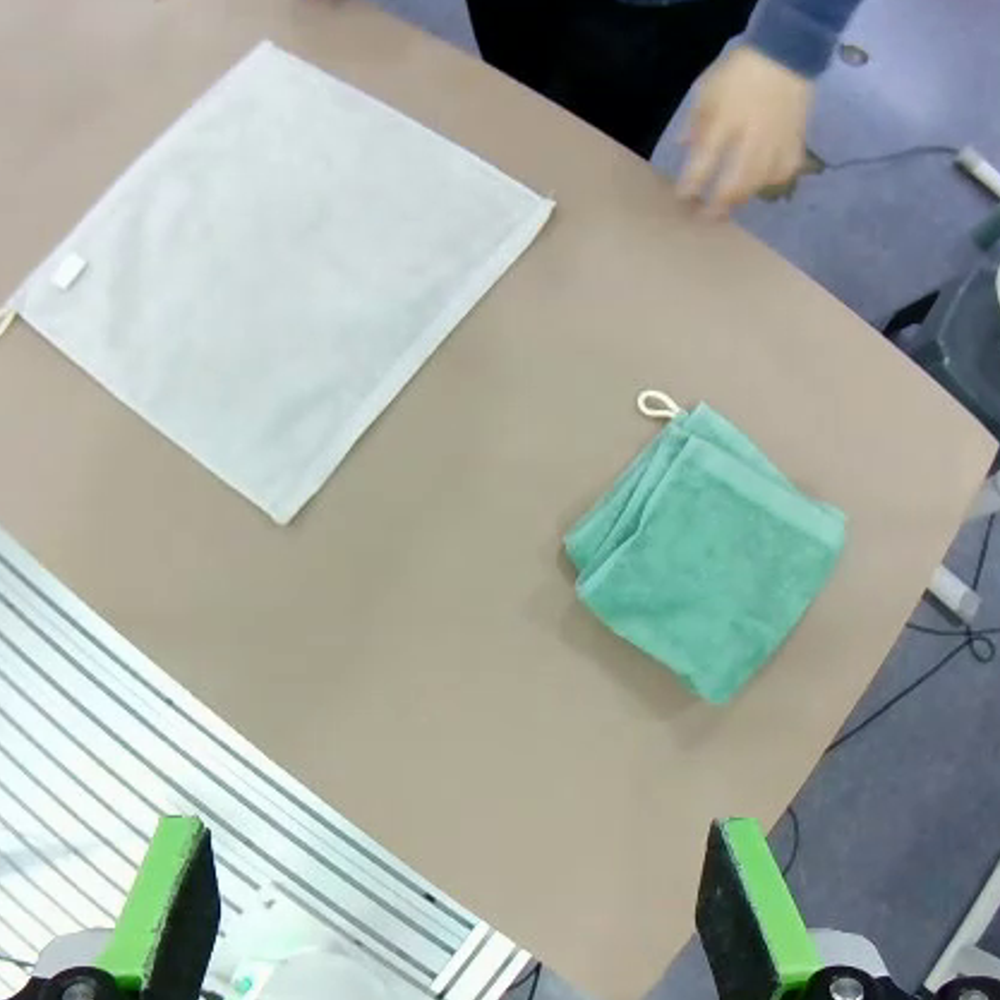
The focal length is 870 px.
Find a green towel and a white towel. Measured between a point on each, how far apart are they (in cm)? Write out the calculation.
Green towel: pixel (703, 557), depth ≈ 64.0 cm
White towel: pixel (286, 255), depth ≈ 68.6 cm
Difference in the image plane ≈ 41.9 cm
Depth difference = 68.6 - 64.0 = 4.6 cm
Straight-line distance = sqrt(difference in the image plane^2 + depth difference^2) = sqrt(41.9^2 + 4.6^2) = 42.2 cm
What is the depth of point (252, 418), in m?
0.670
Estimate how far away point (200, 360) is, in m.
0.675
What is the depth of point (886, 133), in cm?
169.4
